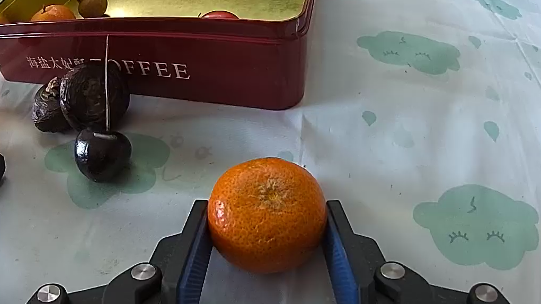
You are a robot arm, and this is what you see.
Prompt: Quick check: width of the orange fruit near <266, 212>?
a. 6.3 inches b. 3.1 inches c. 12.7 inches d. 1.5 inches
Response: d

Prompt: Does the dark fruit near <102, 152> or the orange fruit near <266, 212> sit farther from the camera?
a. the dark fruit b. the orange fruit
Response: a

